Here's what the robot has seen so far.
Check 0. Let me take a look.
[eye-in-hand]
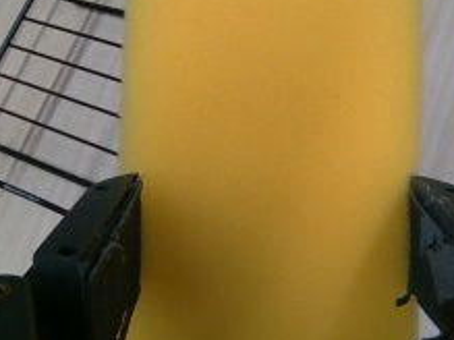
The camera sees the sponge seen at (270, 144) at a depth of 0.097m.
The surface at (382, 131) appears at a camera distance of 0.095m.
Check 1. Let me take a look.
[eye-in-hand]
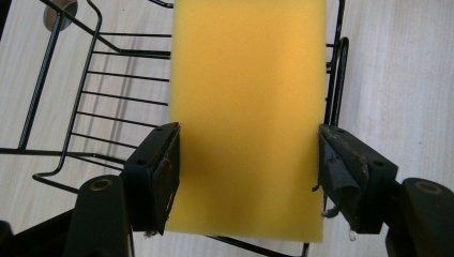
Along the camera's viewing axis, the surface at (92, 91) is 0.233m out.
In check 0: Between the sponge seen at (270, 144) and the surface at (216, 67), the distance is 0.021m.
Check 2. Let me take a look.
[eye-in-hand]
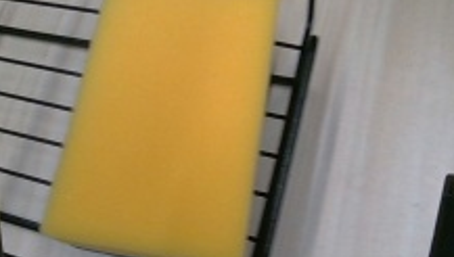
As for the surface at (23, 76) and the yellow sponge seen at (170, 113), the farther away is the surface at (23, 76).
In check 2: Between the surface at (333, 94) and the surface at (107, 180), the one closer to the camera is the surface at (107, 180).
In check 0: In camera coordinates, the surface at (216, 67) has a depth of 0.099m.
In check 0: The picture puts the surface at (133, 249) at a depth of 0.091m.
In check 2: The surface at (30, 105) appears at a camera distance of 0.243m.
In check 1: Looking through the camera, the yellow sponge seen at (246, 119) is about 0.096m away.
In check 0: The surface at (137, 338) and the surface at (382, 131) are 0.068m apart.
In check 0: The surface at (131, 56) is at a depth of 0.103m.
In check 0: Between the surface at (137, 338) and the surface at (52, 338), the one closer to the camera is the surface at (52, 338).
